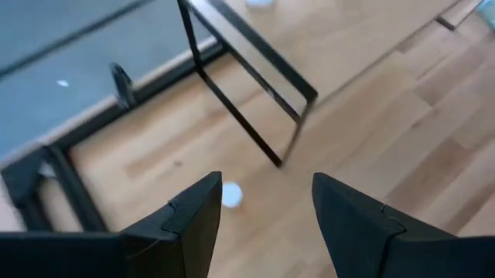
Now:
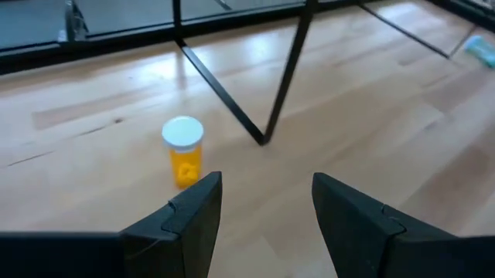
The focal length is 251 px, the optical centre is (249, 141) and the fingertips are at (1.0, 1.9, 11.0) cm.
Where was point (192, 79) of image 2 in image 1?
[219, 113]
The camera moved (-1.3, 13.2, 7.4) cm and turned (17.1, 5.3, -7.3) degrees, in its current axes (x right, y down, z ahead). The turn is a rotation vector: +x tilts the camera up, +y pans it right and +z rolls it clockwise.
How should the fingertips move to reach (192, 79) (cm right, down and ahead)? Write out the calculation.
In image 1: (219, 113)
Lens distortion: small
Without the rotation = (219, 113) rotated by (-17.1, -5.3, 7.3) degrees = (194, 183)
Parallax in y = 183 - 79 = 104 px
Pixels from centre = 183 - 141 = 42 px
Depth = (focal length · move down - pixels from centre · move ahead) / parallax = (251 · 13.2 - 42 · 7.4) / 104 = (3313.2 - 310.8) / 104 = 3002.4 / 104 = 28.9 cm
Right of the camera = (x - centre x) · depth / focal length = (192 - 249) · 28.9 / 251 = -6.6 cm
Down from the camera = (y - centre y) · depth / focal length = (79 - 141) · 28.9 / 251 = -7.1 cm
From the fingertips = (right, down, depth) - fingertips = (-6.6, -7.1, 28.9) - (1.0, 1.9, 11.0) = (-7.6, -9.0, 17.9) cm
Between the fingers? no
